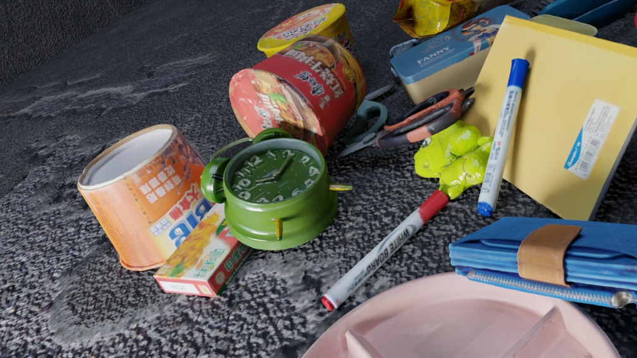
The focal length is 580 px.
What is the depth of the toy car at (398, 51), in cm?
82.5
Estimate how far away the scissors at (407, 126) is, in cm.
63.6
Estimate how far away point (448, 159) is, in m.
0.55
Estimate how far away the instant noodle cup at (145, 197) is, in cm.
67.2
